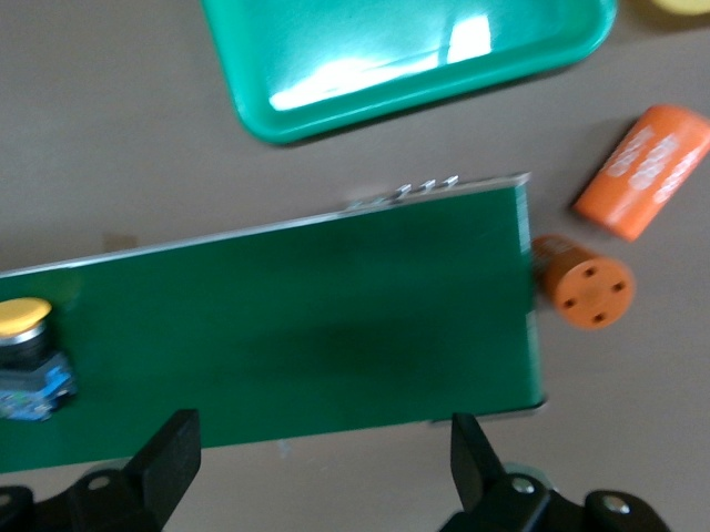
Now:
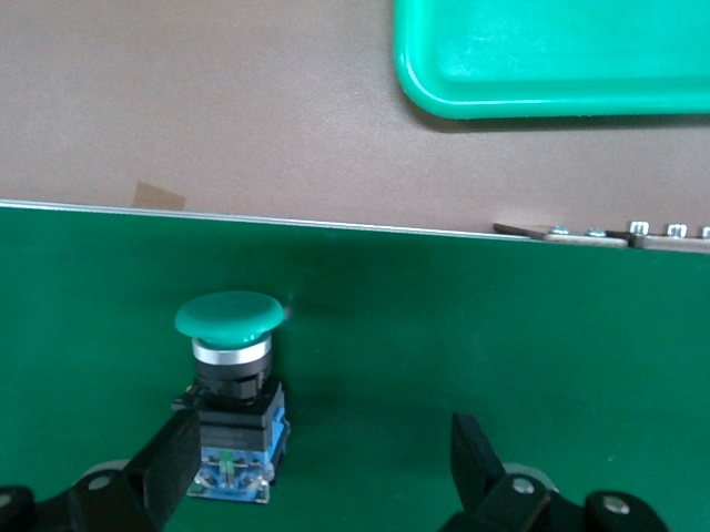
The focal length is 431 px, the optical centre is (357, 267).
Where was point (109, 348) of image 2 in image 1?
[103, 346]
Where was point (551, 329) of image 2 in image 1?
[364, 270]
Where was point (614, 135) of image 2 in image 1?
[411, 120]
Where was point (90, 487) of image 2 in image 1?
on the gripper
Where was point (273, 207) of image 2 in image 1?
[196, 229]
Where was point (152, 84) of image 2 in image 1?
[92, 166]
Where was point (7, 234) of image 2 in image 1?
[24, 291]
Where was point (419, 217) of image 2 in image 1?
[295, 211]
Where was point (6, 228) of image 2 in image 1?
[22, 288]
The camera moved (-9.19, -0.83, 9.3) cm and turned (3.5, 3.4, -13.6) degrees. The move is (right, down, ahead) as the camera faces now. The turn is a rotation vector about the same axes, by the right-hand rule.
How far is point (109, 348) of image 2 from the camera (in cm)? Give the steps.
In image 1: (103, 346)
Lens distortion: small
With the camera's turn undone = (103, 346) rotated by (-3.5, -3.4, 13.6) degrees = (49, 308)
Parallax in x = 49 - 109 = -60 px
Pixels from centre = 49 - 357 = -308 px
Depth = (focal length · move right - pixels from centre · move ahead) / parallax = (431 · (-9.19) - (-308) · 9.3) / (-60) = (-3960.89 - (-2864.4)) / (-60) = -1096.49 / (-60) = 18.3 cm
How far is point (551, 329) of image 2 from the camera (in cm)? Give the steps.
In image 1: (364, 270)
Lens distortion: small
With the camera's turn undone = (364, 270) rotated by (-3.5, -3.4, 13.6) degrees = (335, 295)
Parallax in x = 335 - 551 = -216 px
Pixels from centre = 335 - 357 = -22 px
Depth = (focal length · move right - pixels from centre · move ahead) / parallax = (431 · (-9.19) - (-22) · 9.3) / (-216) = (-3960.89 - (-204.6)) / (-216) = -3756.29 / (-216) = 17.4 cm
